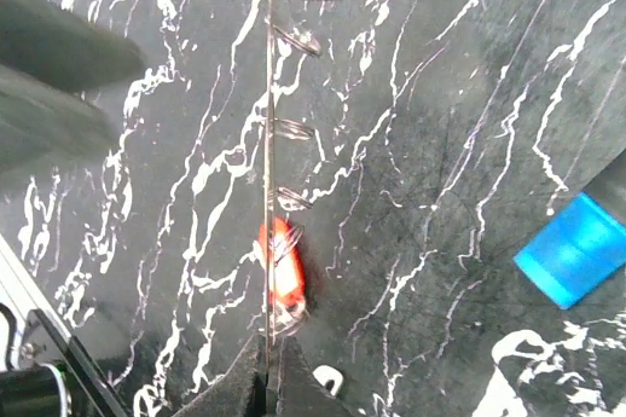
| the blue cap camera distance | 173 millimeters |
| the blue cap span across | 32 millimeters |
